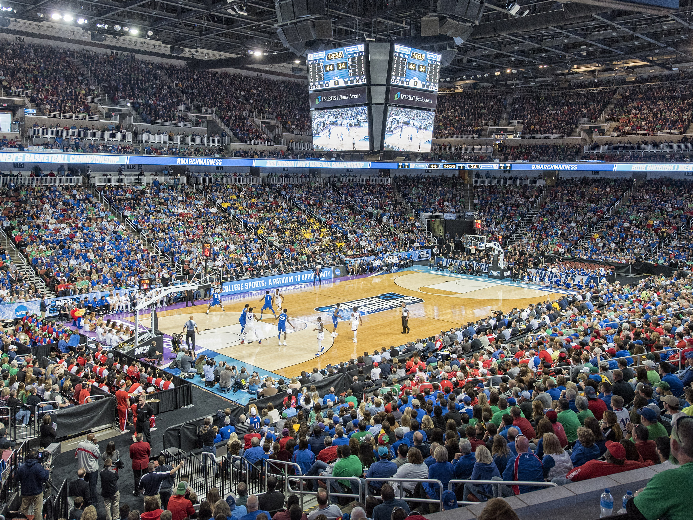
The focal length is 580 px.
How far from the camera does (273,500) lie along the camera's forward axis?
23.2 feet

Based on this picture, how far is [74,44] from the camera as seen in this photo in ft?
134

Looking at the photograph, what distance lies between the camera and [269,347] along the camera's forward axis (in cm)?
2312

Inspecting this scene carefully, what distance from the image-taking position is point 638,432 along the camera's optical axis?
6283mm

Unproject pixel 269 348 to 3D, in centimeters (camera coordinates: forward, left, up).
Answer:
(2298, 308, -354)

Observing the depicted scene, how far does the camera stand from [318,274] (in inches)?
1467

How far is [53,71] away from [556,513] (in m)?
41.8

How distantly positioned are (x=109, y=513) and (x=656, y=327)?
13665mm

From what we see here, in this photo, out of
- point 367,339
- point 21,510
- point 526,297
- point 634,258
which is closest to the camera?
point 21,510

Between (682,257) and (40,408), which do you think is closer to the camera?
(40,408)

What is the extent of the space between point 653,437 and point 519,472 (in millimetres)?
1526

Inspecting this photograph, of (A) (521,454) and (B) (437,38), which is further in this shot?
(B) (437,38)

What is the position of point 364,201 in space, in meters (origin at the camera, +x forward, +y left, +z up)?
(49.36, -1.49, 5.03)

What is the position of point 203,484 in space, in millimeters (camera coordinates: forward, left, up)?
(10830, 2721, -4270)

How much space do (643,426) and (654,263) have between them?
34.8 metres

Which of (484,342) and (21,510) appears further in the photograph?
(484,342)

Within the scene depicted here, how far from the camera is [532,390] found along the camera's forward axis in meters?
11.4

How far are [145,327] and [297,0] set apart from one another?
1482cm

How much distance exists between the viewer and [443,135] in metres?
55.7

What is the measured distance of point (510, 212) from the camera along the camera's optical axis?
165ft

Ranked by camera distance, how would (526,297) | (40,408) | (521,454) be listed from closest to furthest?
1. (521,454)
2. (40,408)
3. (526,297)

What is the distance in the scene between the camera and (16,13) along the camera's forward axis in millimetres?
33494

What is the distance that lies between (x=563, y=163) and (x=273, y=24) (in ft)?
85.0
